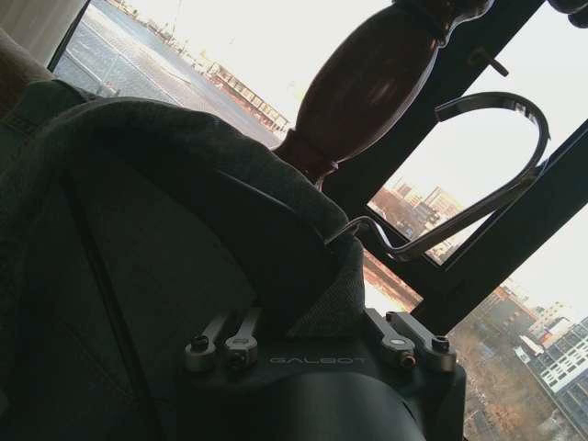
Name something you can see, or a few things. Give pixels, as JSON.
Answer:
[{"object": "hook", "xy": [469, 217]}, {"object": "collar", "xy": [303, 239]}]

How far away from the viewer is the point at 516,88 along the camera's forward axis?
3.713 ft
